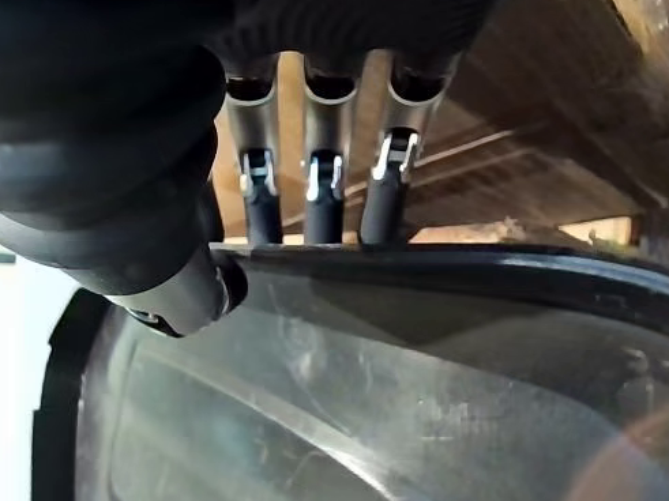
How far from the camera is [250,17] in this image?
72 mm

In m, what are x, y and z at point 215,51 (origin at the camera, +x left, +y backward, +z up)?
(0.023, -0.082, 0.038)

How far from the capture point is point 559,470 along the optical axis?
9.8cm

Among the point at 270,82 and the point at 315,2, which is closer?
the point at 315,2

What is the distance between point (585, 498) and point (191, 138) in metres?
0.111

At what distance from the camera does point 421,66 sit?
10.3cm

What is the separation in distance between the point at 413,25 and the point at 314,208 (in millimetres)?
73

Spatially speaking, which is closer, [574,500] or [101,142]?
[101,142]

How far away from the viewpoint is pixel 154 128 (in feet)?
0.197

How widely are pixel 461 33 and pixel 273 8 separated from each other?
37 millimetres

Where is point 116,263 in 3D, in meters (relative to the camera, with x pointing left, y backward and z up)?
(0.038, -0.072, -0.002)

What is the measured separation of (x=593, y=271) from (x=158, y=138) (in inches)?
3.39

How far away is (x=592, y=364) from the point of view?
9.3 cm

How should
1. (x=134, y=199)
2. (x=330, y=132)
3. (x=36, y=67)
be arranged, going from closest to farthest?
1. (x=36, y=67)
2. (x=134, y=199)
3. (x=330, y=132)

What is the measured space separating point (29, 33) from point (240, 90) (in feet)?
0.280

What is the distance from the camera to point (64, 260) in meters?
0.070

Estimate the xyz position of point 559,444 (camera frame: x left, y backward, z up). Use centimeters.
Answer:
(-4.8, -9.4, -4.2)

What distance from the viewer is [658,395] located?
8.6 centimetres

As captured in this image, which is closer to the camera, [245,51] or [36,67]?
[36,67]

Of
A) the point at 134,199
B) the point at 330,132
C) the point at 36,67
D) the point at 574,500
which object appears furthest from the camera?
the point at 330,132

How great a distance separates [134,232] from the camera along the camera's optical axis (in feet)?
0.230

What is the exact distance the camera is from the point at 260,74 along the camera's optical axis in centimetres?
11.9

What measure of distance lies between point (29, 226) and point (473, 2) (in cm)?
8.1
